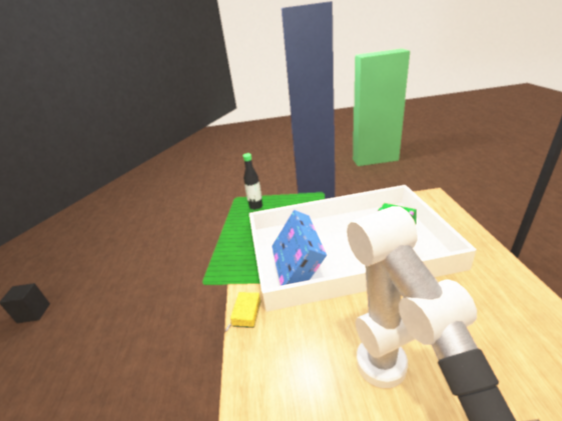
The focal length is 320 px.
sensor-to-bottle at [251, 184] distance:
126.2 cm
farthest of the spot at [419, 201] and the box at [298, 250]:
the spot at [419, 201]
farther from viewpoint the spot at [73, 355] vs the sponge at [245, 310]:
the spot at [73, 355]
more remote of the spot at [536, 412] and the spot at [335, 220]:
the spot at [335, 220]
